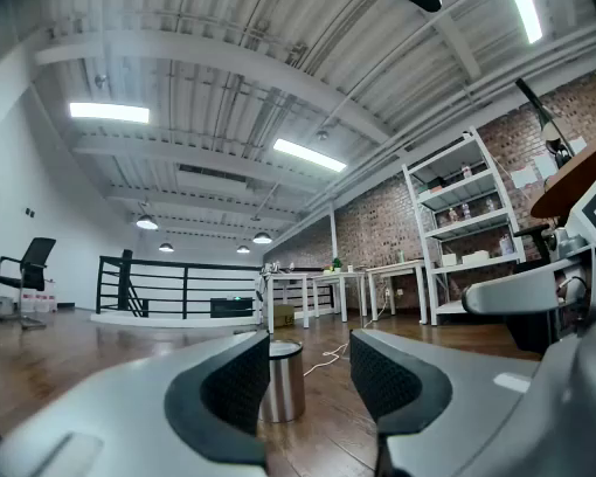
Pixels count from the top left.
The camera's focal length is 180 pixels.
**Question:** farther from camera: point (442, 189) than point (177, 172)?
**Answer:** No

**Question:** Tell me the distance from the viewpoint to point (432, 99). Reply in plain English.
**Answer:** Looks like 181 cm.

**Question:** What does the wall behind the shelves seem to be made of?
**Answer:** Brick

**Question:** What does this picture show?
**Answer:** A wide-angle view past a robot gripper's two open jaws shows a large room with wooden flooring, white tables, a shelving unit and a black railing.

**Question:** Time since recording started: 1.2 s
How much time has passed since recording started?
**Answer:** 1.2 seconds have passed since recording started.

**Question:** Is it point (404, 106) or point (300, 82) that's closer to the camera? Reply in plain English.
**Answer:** Point (300, 82).

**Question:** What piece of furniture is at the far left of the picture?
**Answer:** A black office chair

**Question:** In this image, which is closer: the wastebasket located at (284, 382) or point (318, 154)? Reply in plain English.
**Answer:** I'd say the wastebasket located at (284, 382).

